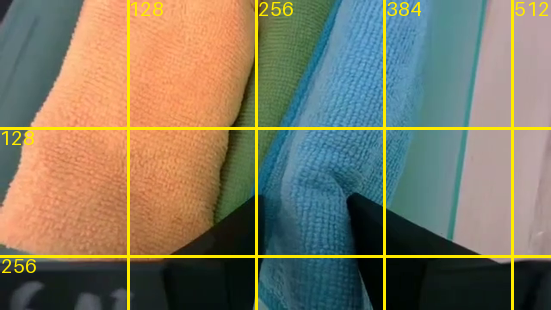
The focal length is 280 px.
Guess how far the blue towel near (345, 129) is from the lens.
approx. 101 millimeters
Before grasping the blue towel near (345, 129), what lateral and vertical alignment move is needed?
right by 14 millimeters; up by 31 millimeters
